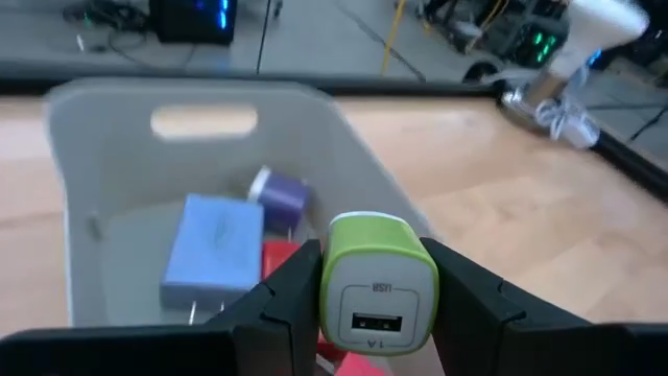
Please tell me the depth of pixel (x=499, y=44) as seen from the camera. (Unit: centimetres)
412.9 centimetres

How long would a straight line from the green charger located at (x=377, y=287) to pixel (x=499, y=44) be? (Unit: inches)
191.8 inches

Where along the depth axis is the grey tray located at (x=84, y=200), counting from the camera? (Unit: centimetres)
18.1 centimetres

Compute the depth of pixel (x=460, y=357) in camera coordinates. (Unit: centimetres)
7.5 centimetres

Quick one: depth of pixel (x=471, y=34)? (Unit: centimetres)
373.8 centimetres

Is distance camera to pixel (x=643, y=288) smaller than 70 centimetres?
Yes

